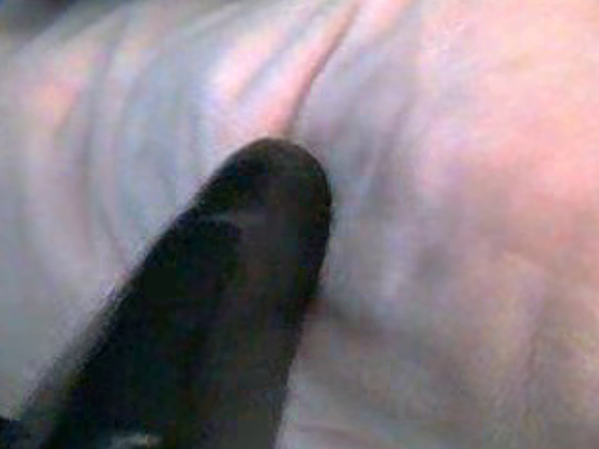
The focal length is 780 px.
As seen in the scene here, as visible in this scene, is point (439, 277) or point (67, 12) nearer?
point (439, 277)

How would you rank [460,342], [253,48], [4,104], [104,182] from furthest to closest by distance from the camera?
[4,104] > [104,182] > [253,48] > [460,342]

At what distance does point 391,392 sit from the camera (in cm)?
9.2

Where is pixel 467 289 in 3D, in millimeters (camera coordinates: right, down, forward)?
(18, 7, 82)

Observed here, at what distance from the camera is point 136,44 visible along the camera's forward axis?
16.4 centimetres

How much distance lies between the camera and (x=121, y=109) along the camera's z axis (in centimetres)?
15.4

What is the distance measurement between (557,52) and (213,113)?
0.182ft

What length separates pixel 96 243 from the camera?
0.518ft

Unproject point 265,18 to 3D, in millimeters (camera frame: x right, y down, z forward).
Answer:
(-6, -34, 126)

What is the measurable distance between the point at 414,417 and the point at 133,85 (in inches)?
3.64

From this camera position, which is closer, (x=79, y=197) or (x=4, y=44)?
(x=79, y=197)

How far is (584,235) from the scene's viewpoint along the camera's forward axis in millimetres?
77

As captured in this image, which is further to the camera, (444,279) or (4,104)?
(4,104)

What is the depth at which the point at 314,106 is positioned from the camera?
107 mm

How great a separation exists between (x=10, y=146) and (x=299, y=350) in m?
0.114

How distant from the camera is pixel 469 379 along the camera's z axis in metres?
0.084

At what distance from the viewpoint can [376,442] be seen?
0.105 metres

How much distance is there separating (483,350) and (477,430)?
0.034 ft

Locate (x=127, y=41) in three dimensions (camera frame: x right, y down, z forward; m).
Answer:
(-0.037, -0.040, 0.168)

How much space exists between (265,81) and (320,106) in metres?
0.014

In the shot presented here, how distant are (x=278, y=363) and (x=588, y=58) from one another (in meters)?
0.048

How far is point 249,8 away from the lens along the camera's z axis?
136 mm

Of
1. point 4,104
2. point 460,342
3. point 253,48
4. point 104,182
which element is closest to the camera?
point 460,342
